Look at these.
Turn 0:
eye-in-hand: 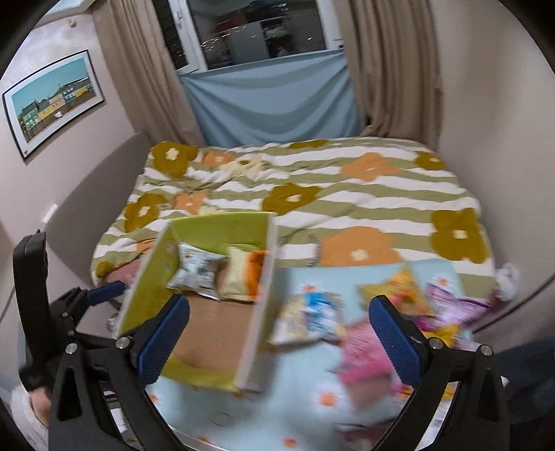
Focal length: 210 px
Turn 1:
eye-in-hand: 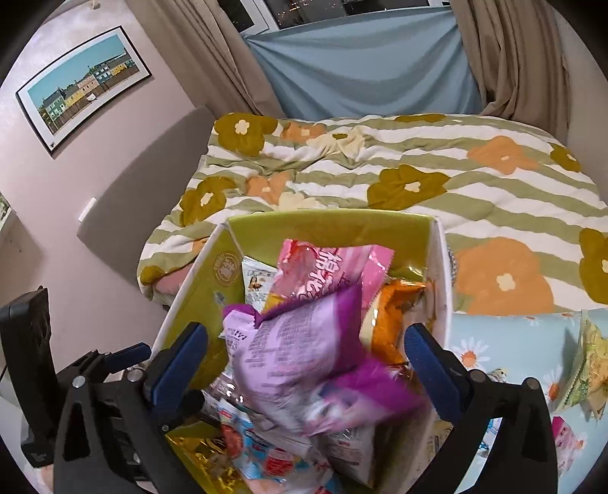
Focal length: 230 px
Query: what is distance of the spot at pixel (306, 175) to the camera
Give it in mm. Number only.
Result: 849
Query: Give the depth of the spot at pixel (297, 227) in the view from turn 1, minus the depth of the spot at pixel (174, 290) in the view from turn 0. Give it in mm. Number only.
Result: -177
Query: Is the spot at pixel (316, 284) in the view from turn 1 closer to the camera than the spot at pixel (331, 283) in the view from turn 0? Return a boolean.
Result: true
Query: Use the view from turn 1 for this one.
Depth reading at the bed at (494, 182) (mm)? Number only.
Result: 481
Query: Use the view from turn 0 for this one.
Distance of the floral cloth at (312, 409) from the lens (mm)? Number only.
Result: 249
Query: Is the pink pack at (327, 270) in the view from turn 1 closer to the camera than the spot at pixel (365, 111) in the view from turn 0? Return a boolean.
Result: true
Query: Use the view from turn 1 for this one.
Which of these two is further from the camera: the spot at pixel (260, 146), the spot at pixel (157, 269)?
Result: spot at pixel (260, 146)
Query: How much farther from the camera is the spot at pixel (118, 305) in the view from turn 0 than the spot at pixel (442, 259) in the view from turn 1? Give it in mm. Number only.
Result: 883
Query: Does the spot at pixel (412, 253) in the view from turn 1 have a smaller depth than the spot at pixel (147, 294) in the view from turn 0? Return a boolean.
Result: true
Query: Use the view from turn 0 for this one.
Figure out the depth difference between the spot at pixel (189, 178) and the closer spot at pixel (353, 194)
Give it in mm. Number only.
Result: 279
